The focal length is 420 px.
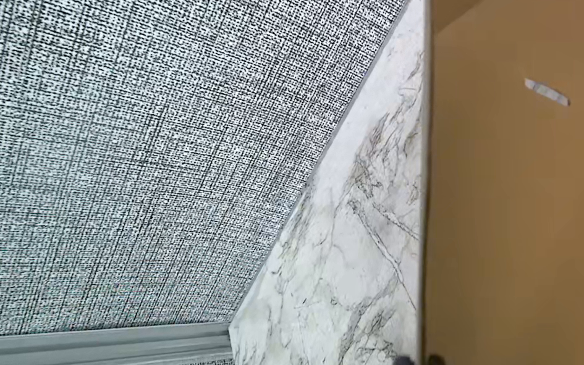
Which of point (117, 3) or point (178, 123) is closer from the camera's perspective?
point (117, 3)

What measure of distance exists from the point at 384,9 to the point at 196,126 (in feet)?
0.839

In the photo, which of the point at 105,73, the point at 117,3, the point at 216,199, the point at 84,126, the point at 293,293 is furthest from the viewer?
the point at 216,199

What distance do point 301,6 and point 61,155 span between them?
290 millimetres

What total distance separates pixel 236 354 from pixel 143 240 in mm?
205

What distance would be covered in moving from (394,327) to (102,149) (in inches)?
14.22

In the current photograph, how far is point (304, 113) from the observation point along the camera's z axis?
0.549 meters

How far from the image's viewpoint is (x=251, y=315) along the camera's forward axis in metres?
0.650

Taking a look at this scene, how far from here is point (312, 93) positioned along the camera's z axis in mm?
532

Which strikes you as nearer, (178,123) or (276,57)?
(276,57)

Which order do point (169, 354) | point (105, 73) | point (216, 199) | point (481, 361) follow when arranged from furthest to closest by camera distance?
point (169, 354) → point (216, 199) → point (105, 73) → point (481, 361)

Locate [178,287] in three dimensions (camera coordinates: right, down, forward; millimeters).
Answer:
(-152, 141, 698)

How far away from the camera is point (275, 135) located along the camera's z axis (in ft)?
1.846

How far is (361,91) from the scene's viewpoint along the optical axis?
1.599 feet

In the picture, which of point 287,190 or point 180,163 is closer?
point 180,163

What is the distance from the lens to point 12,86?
18.30 inches

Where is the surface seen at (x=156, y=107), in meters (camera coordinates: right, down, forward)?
(-0.139, -0.078, 0.508)

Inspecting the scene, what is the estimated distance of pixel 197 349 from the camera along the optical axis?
0.744 metres

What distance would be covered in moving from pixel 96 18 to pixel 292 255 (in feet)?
1.056

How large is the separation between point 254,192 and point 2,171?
0.827ft

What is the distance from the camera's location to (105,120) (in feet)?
1.662

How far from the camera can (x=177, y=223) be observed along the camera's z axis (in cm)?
62.2

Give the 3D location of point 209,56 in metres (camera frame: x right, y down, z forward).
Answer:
(-0.082, -0.128, 0.482)
